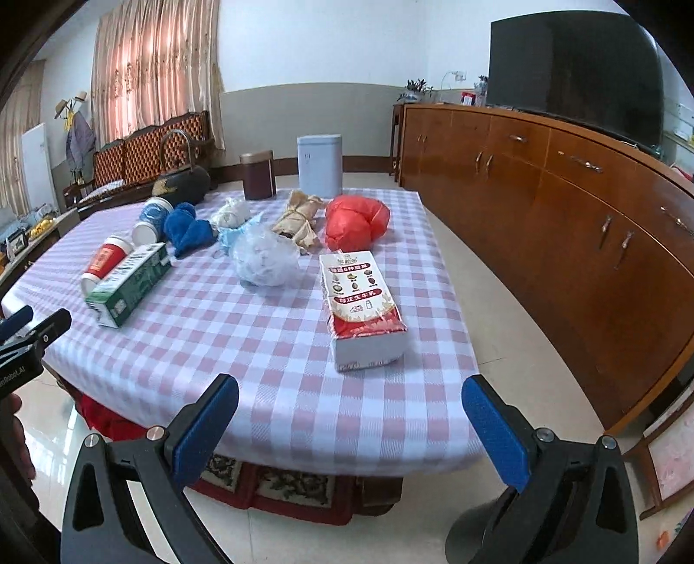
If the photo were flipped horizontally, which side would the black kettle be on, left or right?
right
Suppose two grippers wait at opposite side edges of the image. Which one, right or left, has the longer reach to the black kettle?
right
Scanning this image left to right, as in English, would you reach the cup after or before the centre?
before
